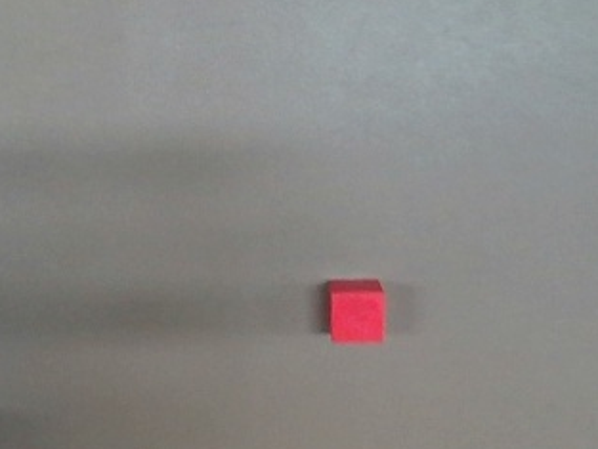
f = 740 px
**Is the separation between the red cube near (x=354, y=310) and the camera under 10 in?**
No

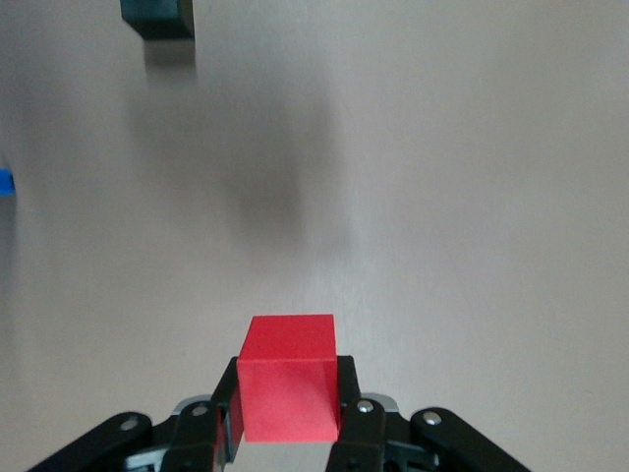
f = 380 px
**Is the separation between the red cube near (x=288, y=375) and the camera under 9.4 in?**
Yes

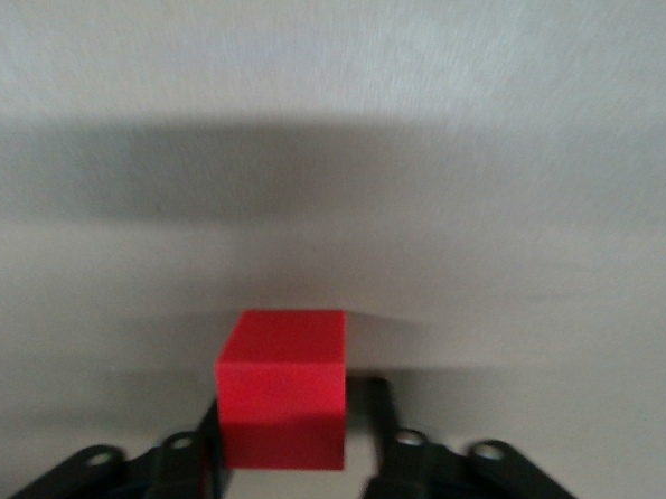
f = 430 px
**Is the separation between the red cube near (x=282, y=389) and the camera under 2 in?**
No

